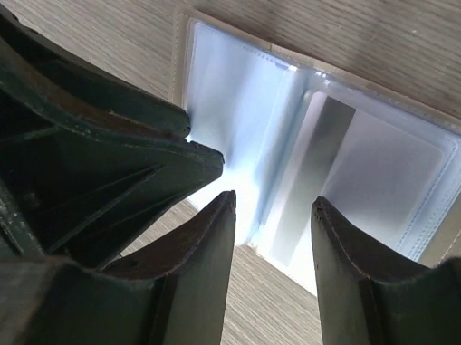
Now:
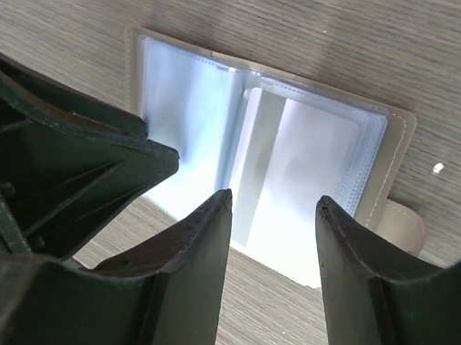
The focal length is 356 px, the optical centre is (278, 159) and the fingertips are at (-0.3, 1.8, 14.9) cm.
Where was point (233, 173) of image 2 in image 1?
[282, 185]
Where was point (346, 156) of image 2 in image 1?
[422, 185]
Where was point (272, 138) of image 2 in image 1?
[332, 153]
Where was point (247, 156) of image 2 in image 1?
[301, 168]
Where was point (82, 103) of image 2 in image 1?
[121, 95]
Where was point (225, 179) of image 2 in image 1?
[271, 190]
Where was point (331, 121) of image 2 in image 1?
[409, 142]
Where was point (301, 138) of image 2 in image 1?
[367, 157]
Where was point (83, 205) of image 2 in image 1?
[114, 212]
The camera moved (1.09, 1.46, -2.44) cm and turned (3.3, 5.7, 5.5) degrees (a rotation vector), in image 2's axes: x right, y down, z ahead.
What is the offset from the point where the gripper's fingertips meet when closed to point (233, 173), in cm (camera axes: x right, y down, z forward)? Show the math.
Same point in image 1: (282, 185)
Lens distortion: small
Without the rotation = (282, 185) rotated by (-3.3, -5.7, -5.5) degrees = (250, 207)
Shift in y = 207 - 173 = 34 px
Pixels from centre = 207 - 159 = 48 px
Depth = (focal length * move down - pixels from centre * move ahead) / shift = (356 * 1.46 - 48 * (-2.44)) / 34 = (519.76 - (-117.12)) / 34 = 636.88 / 34 = 18.7 cm
Right of the camera = (x - centre x) * depth / focal length = (233 - 278) * 18.7 / 356 = -2.4 cm
Down from the camera = (y - centre y) * depth / focal length = (173 - 159) * 18.7 / 356 = 0.7 cm
From the fingertips = (right, down, depth) - fingertips = (-2.4, 0.7, 18.7) - (-0.3, 1.8, 14.9) = (-2.1, -1.1, 3.8) cm
Would the fingertips close on that exact spot? no
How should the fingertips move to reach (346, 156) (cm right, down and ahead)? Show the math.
Same point in image 1: (422, 185)
Lens distortion: small
Without the rotation = (422, 185) rotated by (-3.3, -5.7, -5.5) degrees = (386, 193)
Shift in x = 386 - 346 = 40 px
Pixels from centre = 386 - 278 = 108 px
Depth = (focal length * move right - pixels from centre * move ahead) / shift = (356 * 1.09 - 108 * (-2.44)) / 40 = (388.04 - (-263.52)) / 40 = 651.56 / 40 = 16.3 cm
Right of the camera = (x - centre x) * depth / focal length = (346 - 278) * 16.3 / 356 = 3.1 cm
Down from the camera = (y - centre y) * depth / focal length = (156 - 159) * 16.3 / 356 = -0.1 cm
From the fingertips = (right, down, depth) - fingertips = (3.1, -0.1, 16.3) - (-0.3, 1.8, 14.9) = (3.4, -1.9, 1.4) cm
Would the fingertips close on that exact spot? no
